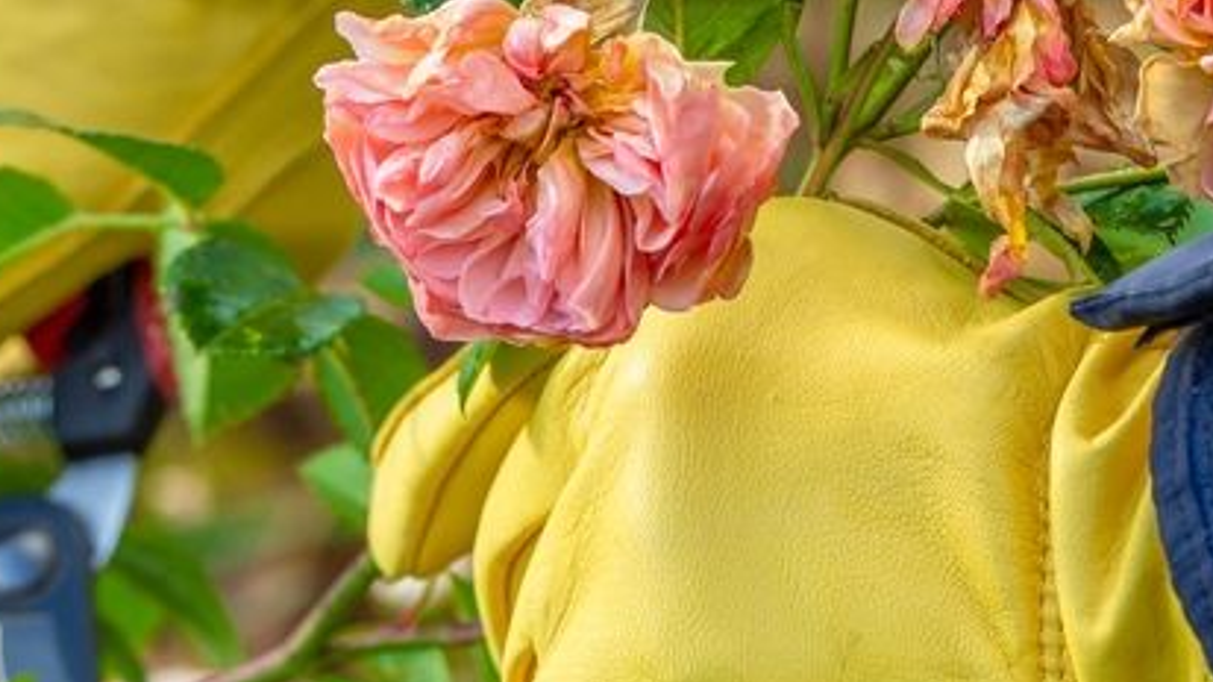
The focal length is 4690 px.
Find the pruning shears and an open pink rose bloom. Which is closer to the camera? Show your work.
Pruning shears: pixel (30, 536), depth ≈ 93.3 cm
Open pink rose bloom: pixel (547, 163), depth ≈ 69.3 cm
Depths: 69.3 < 93.3
Closer: open pink rose bloom
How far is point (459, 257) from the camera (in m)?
0.699
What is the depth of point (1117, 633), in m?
0.719
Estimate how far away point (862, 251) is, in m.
0.763
